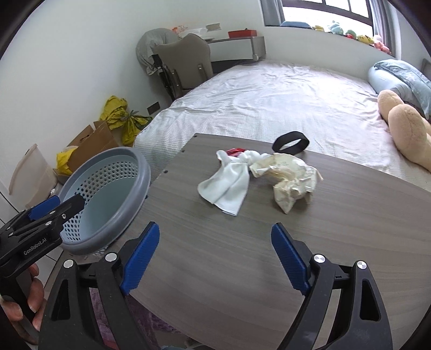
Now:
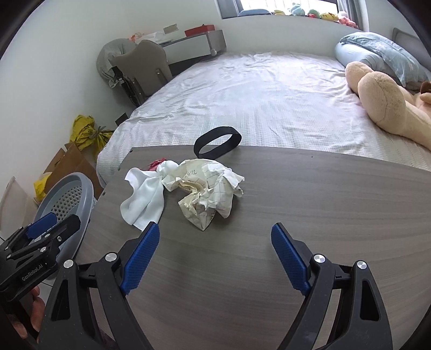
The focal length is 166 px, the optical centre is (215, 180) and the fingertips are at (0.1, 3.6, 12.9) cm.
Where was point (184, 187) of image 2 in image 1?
[275, 174]
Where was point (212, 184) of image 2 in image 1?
[301, 175]
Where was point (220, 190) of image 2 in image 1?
[315, 180]
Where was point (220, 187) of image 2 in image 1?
[315, 178]
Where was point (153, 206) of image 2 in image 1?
[237, 189]
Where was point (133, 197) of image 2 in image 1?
[216, 178]
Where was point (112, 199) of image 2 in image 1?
[179, 178]
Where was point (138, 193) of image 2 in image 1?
[222, 174]
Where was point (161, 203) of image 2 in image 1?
[245, 187]
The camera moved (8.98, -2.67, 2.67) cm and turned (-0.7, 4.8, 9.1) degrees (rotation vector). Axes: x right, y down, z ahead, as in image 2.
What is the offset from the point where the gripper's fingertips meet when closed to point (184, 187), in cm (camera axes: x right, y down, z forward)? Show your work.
Match in image 1: (275, 174)
Lens distortion: small
Corrected for the turn = (275, 174) rotated by (0.7, -4.8, -9.1) degrees = (258, 164)
Shift in x = 258 - 184 = 74 px
Pixels from centre = 258 - 215 = 43 px
Depth = (focal length * move right - pixels from centre * move ahead) / shift = (166 * 8.98 - 43 * 2.67) / 74 = (1490.68 - 114.81) / 74 = 1375.87 / 74 = 18.6 cm
Right of the camera = (x - centre x) * depth / focal length = (184 - 215) * 18.6 / 166 = -3.5 cm
Down from the camera = (y - centre y) * depth / focal length = (187 - 180) * 18.6 / 166 = 0.8 cm
Offset = (right, down, depth) - fingertips = (-3.5, 0.8, 18.6) - (0.1, 3.6, 12.9) = (-3.6, -2.8, 5.7) cm
Between the fingers? no
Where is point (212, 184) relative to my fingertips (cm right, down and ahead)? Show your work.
Match in image 1: (301, 175)
Lens distortion: too large to triangulate
Estimated depth: about 16.3 cm
Right of the camera = (x - centre x) * depth / focal length = (212 - 215) * 16.3 / 166 = -0.3 cm
Down from the camera = (y - centre y) * depth / focal length = (184 - 180) * 16.3 / 166 = 0.4 cm
Offset = (right, down, depth) - fingertips = (-0.3, 0.4, 16.3) - (0.1, 3.6, 12.9) = (-0.4, -3.2, 3.4) cm
Between the fingers? no
